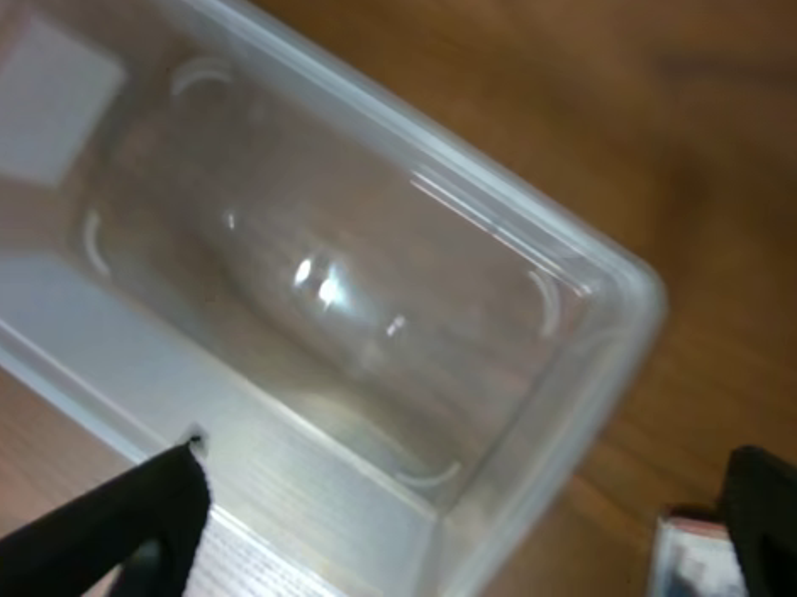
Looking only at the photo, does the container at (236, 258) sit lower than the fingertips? No.
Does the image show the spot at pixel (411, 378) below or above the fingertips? The spot at pixel (411, 378) appears above the fingertips in the image.
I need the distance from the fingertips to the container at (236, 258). About 285 millimeters straight-line.
